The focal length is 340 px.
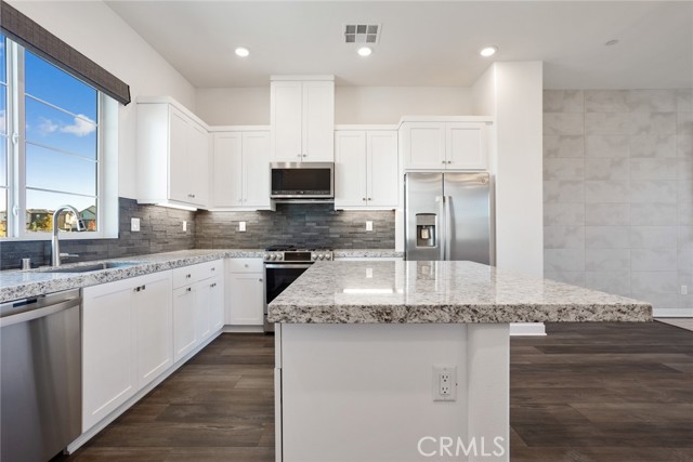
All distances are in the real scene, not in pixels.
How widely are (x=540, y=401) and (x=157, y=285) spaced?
8.76 feet

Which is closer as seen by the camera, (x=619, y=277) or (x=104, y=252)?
(x=104, y=252)

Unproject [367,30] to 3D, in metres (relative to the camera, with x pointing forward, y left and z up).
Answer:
(2.96, -0.19, 1.77)

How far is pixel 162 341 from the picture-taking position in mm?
2408

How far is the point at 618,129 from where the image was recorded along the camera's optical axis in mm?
4301

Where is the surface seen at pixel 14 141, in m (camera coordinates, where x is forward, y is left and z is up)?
(1.97, 1.94, 0.53)

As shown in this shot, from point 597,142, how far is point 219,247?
16.3 feet

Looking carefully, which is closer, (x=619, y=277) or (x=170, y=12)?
(x=170, y=12)

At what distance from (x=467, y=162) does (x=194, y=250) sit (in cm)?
325

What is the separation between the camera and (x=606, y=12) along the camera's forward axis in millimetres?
2754

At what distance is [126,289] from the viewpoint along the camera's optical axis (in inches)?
77.9

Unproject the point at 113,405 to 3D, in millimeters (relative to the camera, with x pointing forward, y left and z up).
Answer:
(1879, 1304, -974)

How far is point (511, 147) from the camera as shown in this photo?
11.5ft

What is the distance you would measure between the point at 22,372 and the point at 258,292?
7.39 ft

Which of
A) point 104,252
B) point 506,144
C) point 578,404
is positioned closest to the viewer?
point 578,404

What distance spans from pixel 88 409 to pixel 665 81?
6.36 metres

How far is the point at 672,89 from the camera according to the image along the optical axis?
14.2 ft

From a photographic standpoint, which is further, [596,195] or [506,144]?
[596,195]

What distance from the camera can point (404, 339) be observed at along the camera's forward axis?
1043 mm

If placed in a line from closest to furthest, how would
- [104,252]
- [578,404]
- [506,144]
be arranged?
1. [578,404]
2. [104,252]
3. [506,144]

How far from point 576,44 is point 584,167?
65.2 inches

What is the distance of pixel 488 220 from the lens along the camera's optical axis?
3.47m

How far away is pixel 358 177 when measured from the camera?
3863mm
